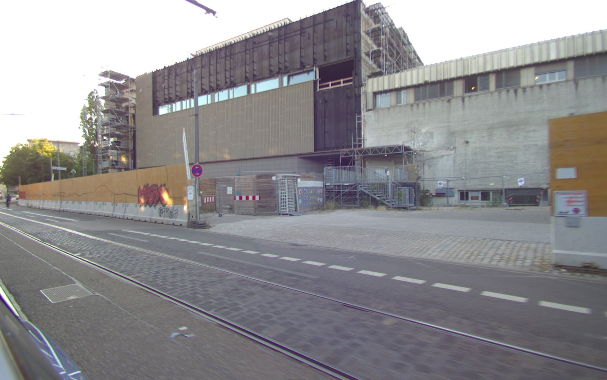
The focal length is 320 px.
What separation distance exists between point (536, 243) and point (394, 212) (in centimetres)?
1068

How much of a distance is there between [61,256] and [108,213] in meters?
16.0

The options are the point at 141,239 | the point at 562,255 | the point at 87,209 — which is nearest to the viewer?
the point at 562,255

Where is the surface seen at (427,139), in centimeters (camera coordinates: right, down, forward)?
(1101, -410, 2692)

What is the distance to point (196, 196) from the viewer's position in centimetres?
1533

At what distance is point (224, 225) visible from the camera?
15.7 meters

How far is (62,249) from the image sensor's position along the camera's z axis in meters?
9.00

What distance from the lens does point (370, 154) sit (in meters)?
28.6

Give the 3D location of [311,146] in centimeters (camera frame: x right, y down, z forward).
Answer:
(131, -426, 3249)

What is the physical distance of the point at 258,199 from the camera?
61.6 feet

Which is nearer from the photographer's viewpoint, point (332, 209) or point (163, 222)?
point (163, 222)

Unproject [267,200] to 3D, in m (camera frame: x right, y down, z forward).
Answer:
(-1.89, 0.69, 19.33)

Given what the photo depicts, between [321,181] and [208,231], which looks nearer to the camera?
[208,231]

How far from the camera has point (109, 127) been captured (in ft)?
155

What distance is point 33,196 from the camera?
39.8 m

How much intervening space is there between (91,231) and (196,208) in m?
4.41

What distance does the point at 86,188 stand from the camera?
2566 centimetres

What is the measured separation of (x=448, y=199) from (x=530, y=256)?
20.2m

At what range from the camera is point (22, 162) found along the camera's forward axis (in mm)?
67677

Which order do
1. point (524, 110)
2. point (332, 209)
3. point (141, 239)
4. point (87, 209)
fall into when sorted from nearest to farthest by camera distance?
point (141, 239) < point (332, 209) < point (524, 110) < point (87, 209)

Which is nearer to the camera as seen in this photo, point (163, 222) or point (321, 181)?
point (163, 222)

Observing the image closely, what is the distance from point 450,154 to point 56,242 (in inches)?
1030

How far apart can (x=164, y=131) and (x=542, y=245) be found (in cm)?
4617
